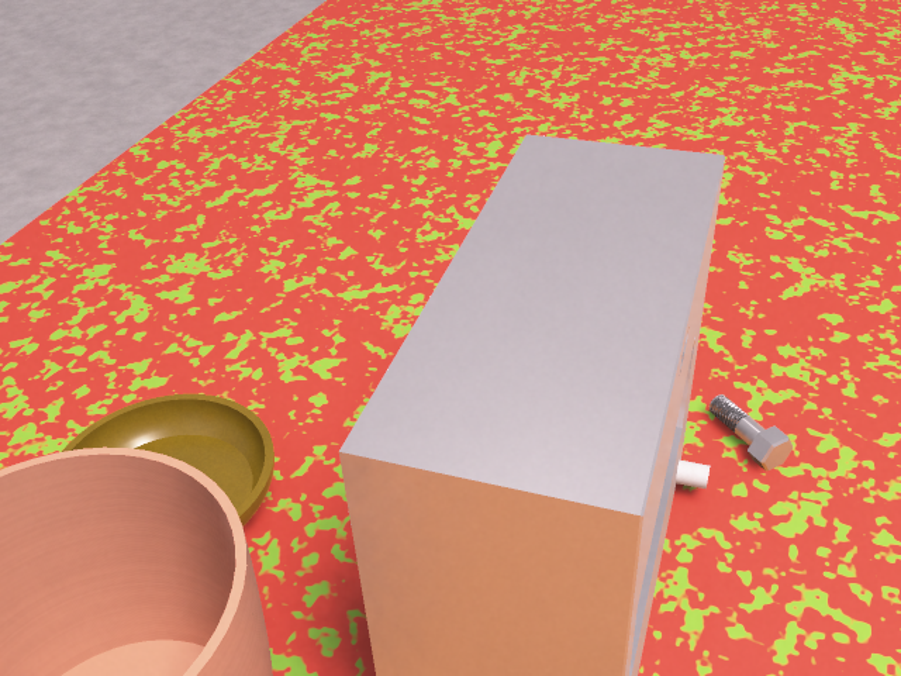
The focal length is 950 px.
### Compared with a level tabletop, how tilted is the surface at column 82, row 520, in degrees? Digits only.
88

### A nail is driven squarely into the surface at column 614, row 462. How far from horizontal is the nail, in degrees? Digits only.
90

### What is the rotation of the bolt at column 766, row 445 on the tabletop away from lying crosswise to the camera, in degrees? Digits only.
62

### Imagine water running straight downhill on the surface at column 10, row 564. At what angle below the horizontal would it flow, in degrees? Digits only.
88

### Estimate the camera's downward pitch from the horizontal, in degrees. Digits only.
38

